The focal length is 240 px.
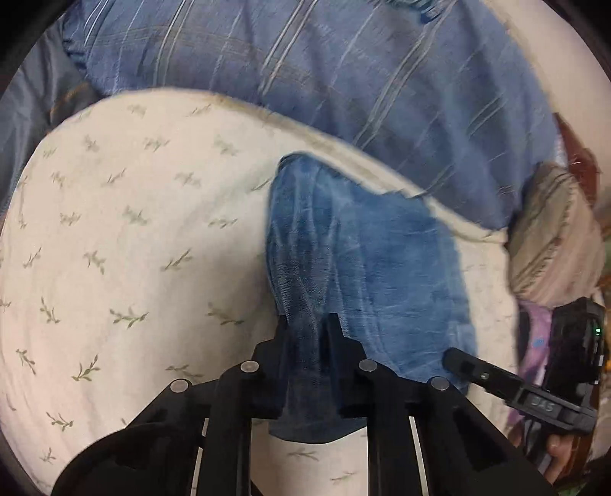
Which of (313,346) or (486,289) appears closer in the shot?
(313,346)

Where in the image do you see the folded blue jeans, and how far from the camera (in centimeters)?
(366, 267), 15.5 centimeters

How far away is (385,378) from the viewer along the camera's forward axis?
0.070 meters

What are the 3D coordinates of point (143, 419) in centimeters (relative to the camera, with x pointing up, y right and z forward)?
(-5.0, -5.1, 4.7)

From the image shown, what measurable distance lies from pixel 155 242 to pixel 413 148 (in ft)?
1.111

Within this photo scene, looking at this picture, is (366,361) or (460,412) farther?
(366,361)

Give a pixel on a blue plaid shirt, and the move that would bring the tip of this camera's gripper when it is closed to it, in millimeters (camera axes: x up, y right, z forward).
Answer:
(363, 76), offset (261, 69, 89)

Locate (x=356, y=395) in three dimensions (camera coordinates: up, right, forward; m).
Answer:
(-0.045, 0.016, 0.068)

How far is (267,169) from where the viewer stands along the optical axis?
0.215 meters

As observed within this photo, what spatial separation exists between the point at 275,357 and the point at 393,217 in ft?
0.476

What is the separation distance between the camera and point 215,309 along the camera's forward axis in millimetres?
151

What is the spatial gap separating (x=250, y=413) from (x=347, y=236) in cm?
12.1

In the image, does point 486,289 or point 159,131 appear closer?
point 159,131

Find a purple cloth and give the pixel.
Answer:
(535, 343)

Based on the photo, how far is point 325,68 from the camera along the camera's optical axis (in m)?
0.211

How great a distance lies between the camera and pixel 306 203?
0.506ft

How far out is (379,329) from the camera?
0.475 feet

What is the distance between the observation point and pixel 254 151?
0.690ft

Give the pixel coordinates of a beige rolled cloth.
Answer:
(553, 237)

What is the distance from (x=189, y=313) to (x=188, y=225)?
68 millimetres

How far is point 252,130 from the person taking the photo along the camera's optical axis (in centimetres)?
21.2
